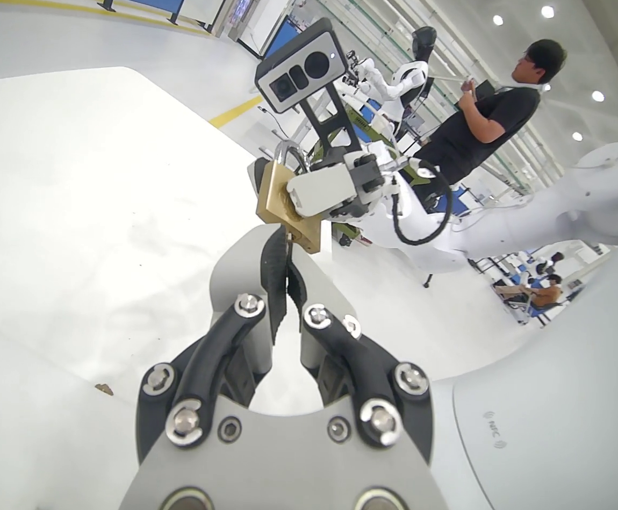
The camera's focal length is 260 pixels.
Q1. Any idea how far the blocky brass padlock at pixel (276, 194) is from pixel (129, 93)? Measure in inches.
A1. They're about 21.0 inches apart.

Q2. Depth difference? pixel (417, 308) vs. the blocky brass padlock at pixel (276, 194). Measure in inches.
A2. 91.6 inches more distance.

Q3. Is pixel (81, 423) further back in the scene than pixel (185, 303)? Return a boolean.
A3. false

